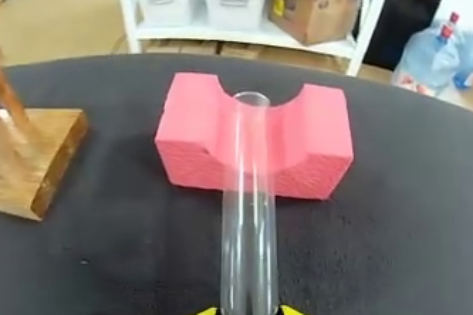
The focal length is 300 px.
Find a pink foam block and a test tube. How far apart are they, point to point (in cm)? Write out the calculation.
Pink foam block: pixel (308, 132), depth ≈ 12.2 cm
Test tube: pixel (247, 205), depth ≈ 11.5 cm
Gap in the image plane ≈ 3.9 cm
Depth gap = 12.2 − 11.5 = 0.7 cm
Straight-line distance = √(gap in the image plane² + depth gap²) = √(3.9² + 0.7²) = 4.0 cm
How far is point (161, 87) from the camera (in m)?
0.182
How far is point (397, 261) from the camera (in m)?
0.138
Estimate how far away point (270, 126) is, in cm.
13.8
